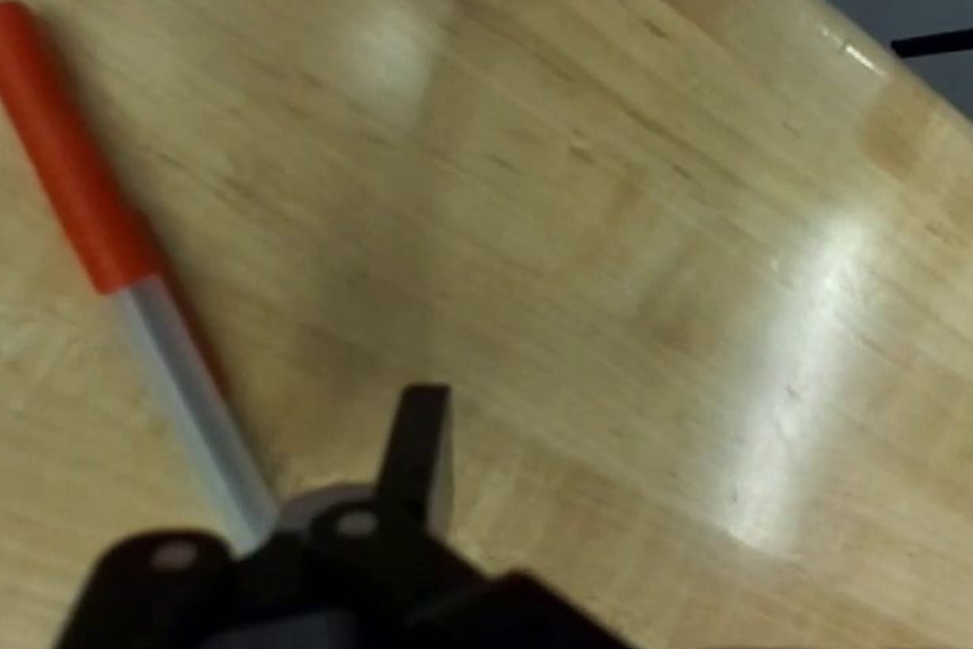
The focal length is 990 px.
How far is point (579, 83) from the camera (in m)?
0.17
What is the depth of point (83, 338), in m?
0.15
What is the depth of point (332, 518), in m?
0.11
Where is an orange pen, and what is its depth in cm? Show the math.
Pixel: (106, 228)
Opposite edges: (95, 289), (161, 253)
Size in pixels = √((161 − 95)² + (289 − 253)²) = 75 px
Real size ≈ 1.0 cm
Depth = focal length × real size ÷ size in pixels = 990 × 1.0 ÷ 75 = 13.2 cm
